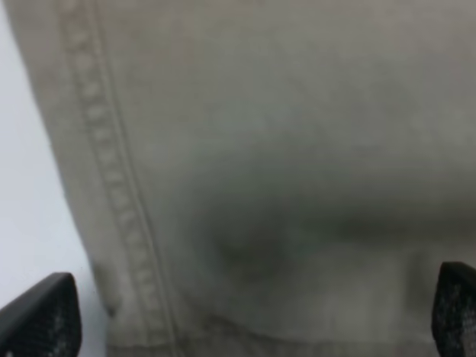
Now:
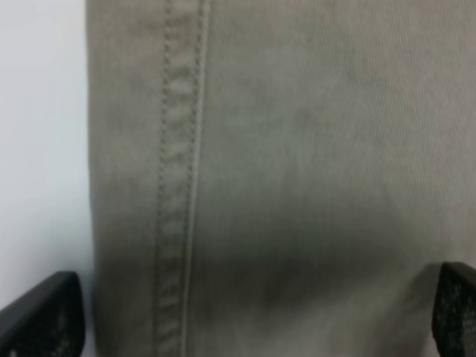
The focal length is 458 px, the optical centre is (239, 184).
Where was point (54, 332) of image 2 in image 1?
on the gripper
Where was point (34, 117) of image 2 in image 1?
out of view
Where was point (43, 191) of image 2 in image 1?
out of view
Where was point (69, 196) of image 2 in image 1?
[14, 92]
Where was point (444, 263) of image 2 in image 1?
on the gripper
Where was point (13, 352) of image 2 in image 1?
on the gripper
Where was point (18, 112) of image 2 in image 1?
out of view
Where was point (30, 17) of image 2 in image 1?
out of view
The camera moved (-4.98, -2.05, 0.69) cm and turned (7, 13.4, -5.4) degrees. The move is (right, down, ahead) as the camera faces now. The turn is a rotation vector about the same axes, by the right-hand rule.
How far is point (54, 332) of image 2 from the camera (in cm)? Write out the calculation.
Match in image 1: it moves with the camera, so can't triangulate
Depth ≈ 10.3 cm
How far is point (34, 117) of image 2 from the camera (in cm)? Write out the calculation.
Match in image 1: out of view, so can't triangulate
Depth ≈ 10.0 cm
